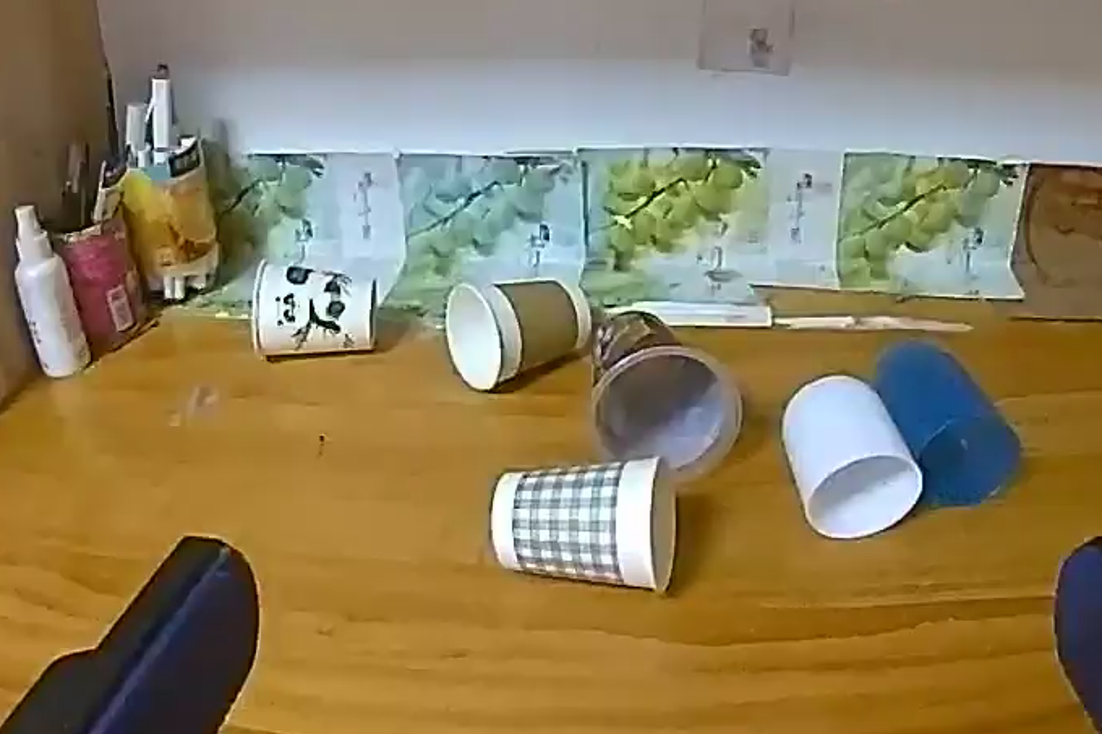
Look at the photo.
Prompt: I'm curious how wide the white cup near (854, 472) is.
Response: about 6.2 cm

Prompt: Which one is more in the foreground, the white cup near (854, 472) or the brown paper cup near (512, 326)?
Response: the white cup

